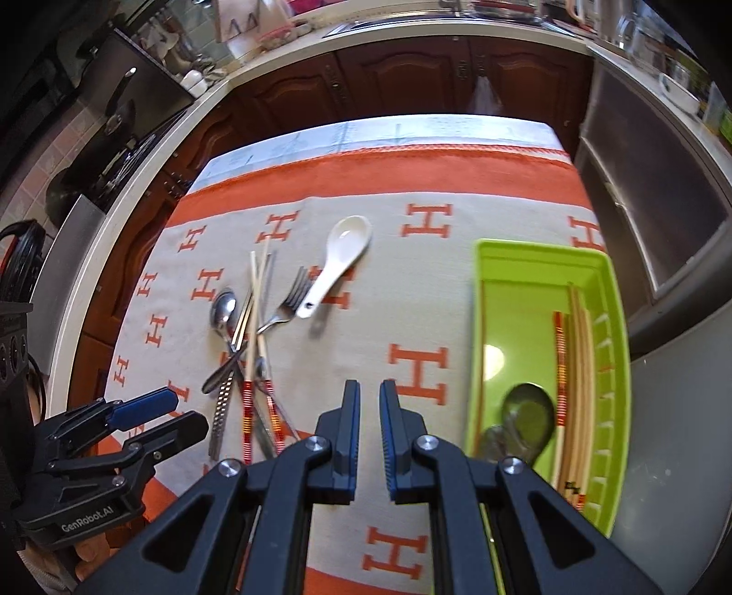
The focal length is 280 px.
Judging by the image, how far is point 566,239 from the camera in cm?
21.8

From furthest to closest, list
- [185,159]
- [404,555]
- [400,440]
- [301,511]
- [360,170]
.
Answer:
[185,159] > [360,170] > [404,555] > [400,440] > [301,511]

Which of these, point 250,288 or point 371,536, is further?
point 250,288

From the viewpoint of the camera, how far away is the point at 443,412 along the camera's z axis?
0.636 feet

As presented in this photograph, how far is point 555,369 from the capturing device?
18.0cm

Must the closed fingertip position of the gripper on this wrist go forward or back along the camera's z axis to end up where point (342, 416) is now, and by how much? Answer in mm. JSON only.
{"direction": "back", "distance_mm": 35}

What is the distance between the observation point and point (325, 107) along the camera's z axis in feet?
2.262

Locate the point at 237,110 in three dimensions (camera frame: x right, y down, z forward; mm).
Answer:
(-417, -657, 651)

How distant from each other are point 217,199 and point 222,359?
0.283m

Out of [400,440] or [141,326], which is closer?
[400,440]

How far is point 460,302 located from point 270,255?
208 millimetres

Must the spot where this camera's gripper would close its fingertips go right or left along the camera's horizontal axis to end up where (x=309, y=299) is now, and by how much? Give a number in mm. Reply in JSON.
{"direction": "left", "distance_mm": 49}

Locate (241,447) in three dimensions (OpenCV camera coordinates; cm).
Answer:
(-11.6, 12.2, 21.9)

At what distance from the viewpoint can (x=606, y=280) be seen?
158 millimetres

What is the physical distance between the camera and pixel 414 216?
0.268 metres

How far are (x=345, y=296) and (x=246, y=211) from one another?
0.710 feet

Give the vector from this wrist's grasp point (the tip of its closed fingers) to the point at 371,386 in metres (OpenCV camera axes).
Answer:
(0.002, 0.019, 0.086)

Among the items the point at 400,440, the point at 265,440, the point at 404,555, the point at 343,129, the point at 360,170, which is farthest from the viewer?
the point at 343,129

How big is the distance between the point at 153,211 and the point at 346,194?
498 millimetres

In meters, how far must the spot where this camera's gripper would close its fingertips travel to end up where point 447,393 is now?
0.094

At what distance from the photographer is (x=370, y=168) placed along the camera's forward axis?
0.314m

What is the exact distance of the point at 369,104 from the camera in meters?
0.676

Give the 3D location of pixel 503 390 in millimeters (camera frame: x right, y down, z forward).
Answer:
(102, 56, 186)

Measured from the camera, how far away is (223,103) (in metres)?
0.584

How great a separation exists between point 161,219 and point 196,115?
30.7 cm

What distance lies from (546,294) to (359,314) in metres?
0.164

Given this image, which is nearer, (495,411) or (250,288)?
(495,411)
